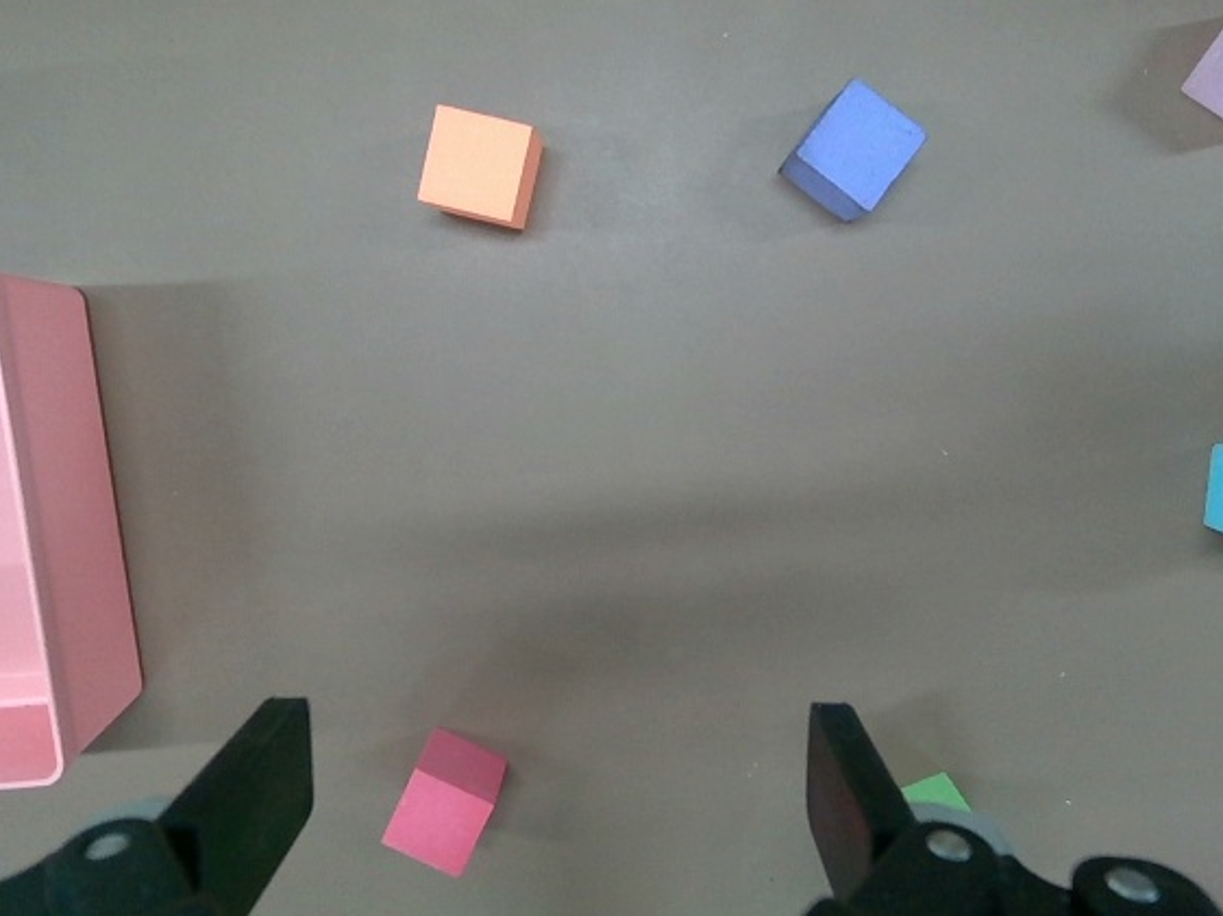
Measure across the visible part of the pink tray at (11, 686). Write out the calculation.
Real span ~ 31.6 cm
Edge pixels: (27, 281), (27, 784)
Apparent span = 784 - 281 = 503 px
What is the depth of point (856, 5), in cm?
56.1
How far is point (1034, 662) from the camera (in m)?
0.605
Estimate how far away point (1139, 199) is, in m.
0.572
